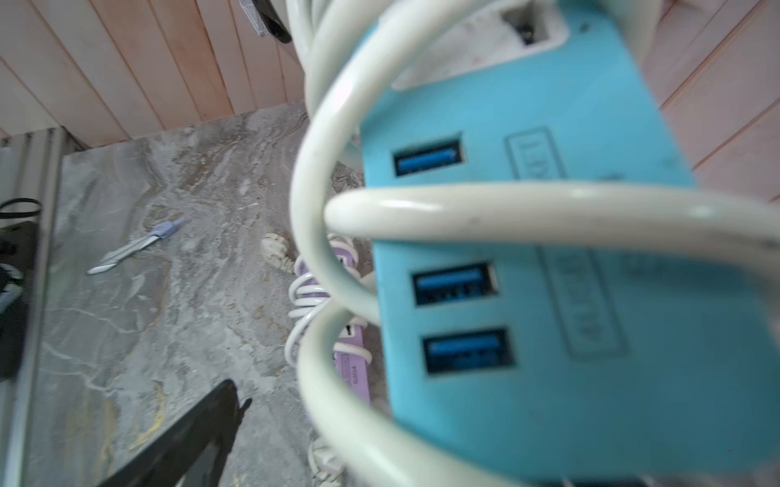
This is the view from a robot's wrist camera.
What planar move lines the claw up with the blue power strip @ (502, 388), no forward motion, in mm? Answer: Just 18 mm to the right and 52 mm up.
